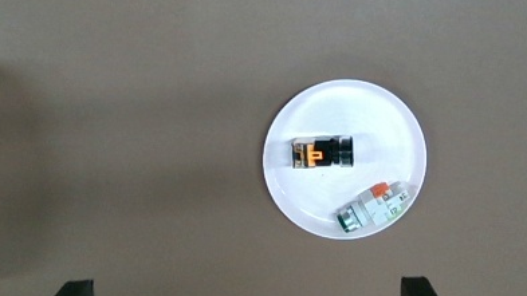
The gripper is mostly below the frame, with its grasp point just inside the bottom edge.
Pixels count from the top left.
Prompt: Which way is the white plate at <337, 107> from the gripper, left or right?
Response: Right

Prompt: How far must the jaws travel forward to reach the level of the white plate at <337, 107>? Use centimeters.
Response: 43 cm

